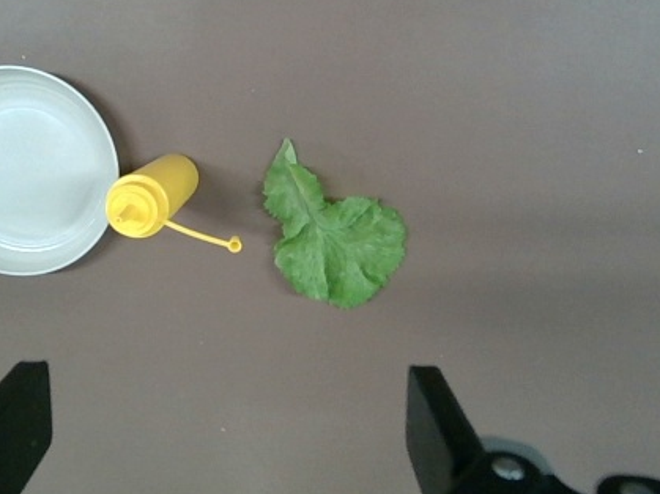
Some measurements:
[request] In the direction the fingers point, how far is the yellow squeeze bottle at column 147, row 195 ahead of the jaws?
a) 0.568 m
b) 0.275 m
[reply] b
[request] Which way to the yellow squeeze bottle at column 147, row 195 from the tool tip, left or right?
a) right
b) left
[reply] b
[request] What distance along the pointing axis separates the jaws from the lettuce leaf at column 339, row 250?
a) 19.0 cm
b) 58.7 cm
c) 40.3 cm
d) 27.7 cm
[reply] c
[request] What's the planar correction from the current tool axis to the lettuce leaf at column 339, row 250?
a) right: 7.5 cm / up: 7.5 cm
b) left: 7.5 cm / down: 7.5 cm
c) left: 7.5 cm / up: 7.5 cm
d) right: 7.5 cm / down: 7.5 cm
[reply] d
